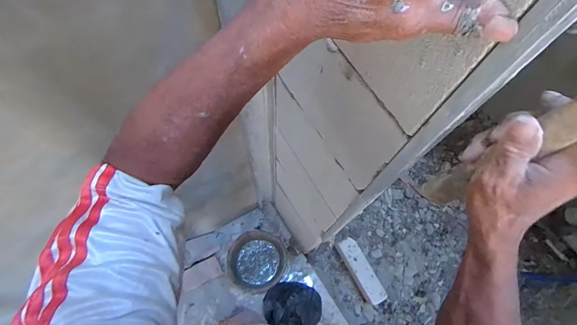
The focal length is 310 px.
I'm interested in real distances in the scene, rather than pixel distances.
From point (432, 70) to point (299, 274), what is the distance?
1309 millimetres

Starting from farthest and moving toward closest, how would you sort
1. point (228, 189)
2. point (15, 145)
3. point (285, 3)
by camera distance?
point (228, 189), point (15, 145), point (285, 3)

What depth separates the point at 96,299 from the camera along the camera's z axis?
20.5 cm

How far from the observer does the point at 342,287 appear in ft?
4.827

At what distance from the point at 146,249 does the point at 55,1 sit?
345 millimetres

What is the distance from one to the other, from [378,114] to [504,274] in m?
0.199

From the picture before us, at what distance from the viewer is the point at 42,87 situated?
17.24 inches

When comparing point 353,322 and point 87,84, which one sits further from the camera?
point 353,322

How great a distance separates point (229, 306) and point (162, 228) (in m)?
1.212

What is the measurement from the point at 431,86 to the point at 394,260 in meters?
1.480

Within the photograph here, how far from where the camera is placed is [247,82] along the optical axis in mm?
223

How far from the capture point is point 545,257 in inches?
65.08

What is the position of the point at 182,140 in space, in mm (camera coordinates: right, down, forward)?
(-85, -18, 248)

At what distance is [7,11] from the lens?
33.0cm

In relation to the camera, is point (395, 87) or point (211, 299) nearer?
point (395, 87)

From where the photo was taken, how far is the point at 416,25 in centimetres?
17.6

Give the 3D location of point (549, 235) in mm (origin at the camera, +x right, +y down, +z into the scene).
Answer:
(1418, 399, 1664)

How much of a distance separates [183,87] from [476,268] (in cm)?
31.8

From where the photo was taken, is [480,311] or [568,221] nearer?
[480,311]

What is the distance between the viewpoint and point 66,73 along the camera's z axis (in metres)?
0.458

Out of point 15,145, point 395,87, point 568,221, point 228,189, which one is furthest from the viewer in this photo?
point 568,221

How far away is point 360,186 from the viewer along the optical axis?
48.7 cm

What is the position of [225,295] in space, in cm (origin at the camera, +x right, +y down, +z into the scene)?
(-27.3, 57.6, 132.8)
